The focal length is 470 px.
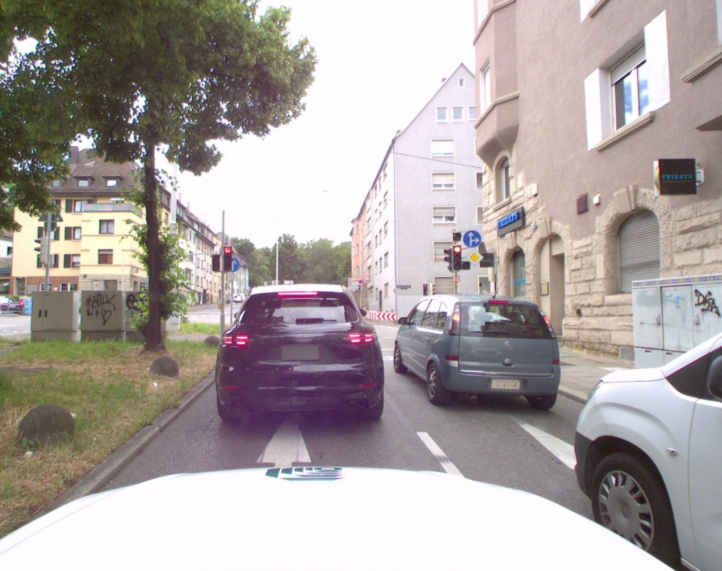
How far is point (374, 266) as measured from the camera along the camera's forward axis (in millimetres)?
50875

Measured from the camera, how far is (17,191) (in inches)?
355

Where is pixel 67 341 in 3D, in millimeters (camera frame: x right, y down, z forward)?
(-6949, 1298, 10188)

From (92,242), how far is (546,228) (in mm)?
44039

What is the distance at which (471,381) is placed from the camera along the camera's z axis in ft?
21.1

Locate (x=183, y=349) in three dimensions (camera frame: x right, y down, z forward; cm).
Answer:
(-417, 147, 1041)

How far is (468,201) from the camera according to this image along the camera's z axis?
37.7 m

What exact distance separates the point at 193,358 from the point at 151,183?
3764 millimetres

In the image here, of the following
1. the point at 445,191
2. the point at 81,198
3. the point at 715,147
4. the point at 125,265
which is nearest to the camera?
the point at 715,147

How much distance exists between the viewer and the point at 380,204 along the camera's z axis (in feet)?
153

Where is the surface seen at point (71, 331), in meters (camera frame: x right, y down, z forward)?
(-7.80, 1.22, 11.58)

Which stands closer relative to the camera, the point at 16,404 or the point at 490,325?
the point at 16,404

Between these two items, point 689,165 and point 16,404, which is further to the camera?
point 689,165

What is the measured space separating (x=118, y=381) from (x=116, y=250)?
43286 millimetres

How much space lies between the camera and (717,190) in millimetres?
8603

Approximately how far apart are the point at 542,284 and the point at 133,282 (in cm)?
4146

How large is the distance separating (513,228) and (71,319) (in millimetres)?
13666

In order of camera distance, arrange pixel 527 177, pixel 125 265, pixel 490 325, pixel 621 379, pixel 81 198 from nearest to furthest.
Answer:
pixel 621 379, pixel 490 325, pixel 527 177, pixel 125 265, pixel 81 198

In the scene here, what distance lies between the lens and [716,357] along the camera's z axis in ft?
7.66

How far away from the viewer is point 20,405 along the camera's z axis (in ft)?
15.9

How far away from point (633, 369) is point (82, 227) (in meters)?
51.0

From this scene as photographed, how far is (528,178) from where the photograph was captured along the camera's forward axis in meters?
15.3

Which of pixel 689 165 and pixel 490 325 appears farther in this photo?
pixel 689 165
